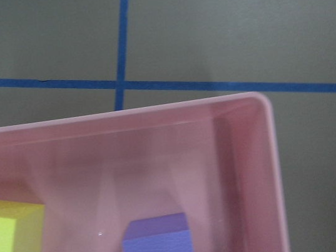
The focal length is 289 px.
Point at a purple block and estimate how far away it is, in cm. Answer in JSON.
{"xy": [160, 241], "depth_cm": 25.3}
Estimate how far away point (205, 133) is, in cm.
32.4
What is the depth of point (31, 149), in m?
0.338
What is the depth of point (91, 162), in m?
0.332
